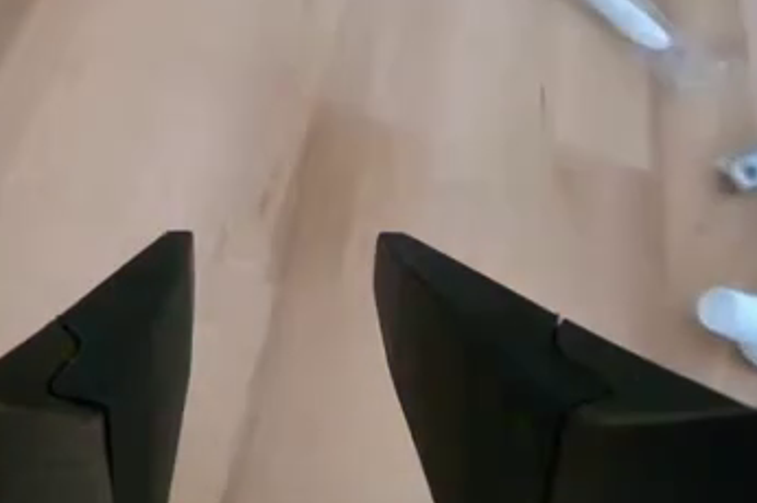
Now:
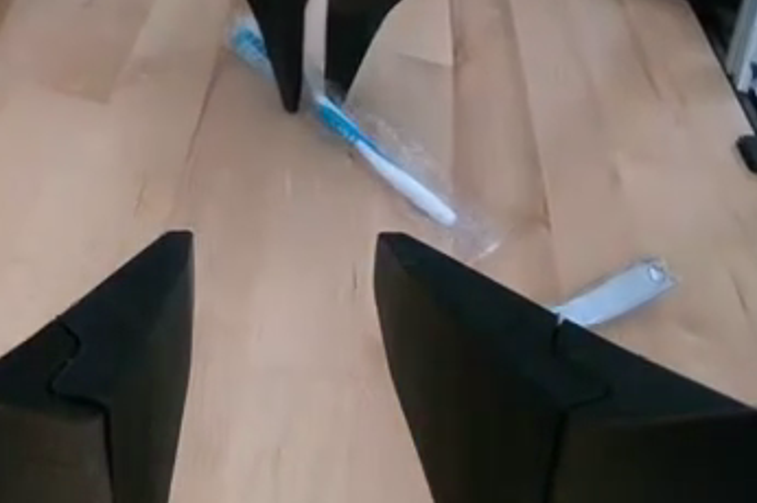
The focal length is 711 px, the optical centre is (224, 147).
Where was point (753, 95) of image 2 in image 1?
out of view
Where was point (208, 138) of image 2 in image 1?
out of view
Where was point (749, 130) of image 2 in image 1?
out of view
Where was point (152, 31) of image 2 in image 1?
out of view
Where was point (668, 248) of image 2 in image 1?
out of view
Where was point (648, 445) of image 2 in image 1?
on the gripper
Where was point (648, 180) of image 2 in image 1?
out of view
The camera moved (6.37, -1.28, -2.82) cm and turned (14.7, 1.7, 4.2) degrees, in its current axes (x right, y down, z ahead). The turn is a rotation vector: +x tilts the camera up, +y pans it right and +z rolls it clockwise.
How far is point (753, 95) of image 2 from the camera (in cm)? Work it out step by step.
In image 1: out of view, so can't triangulate
Estimated depth ≈ 46.6 cm
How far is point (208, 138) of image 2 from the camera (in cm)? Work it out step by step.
In image 1: out of view, so can't triangulate
Estimated depth ≈ 35.3 cm
